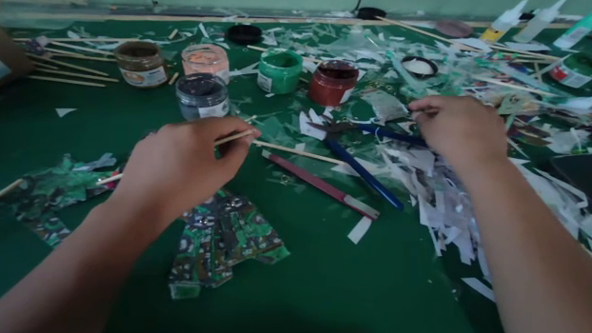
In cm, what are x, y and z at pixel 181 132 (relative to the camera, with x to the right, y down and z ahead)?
(-8.4, -3.4, 22.0)

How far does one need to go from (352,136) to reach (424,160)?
0.270ft

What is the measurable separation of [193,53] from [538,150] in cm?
44.2

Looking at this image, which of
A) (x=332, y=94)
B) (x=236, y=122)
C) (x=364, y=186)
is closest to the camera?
(x=236, y=122)

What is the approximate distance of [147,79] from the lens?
33.8 cm

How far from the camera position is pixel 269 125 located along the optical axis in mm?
341

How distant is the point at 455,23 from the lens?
22.01 inches

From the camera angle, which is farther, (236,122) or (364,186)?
(364,186)

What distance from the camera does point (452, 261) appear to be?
0.285 metres

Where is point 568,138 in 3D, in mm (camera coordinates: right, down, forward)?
(335, -49, 401)

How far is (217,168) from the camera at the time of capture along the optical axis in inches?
9.32

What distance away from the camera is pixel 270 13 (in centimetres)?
54.0

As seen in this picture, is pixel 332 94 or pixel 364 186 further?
pixel 332 94

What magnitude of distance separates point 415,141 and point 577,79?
326 millimetres

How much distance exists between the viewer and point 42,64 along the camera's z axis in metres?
0.344

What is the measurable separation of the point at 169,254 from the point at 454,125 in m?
0.291

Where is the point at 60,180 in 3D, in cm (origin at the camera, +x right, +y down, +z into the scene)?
(-21.5, 1.6, 27.4)

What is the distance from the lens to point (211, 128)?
23.3 cm

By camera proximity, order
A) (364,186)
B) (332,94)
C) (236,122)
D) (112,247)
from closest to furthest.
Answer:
(112,247), (236,122), (364,186), (332,94)

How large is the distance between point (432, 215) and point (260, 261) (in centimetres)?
16.6

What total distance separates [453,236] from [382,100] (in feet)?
0.696

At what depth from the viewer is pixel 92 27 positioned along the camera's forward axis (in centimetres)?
41.0
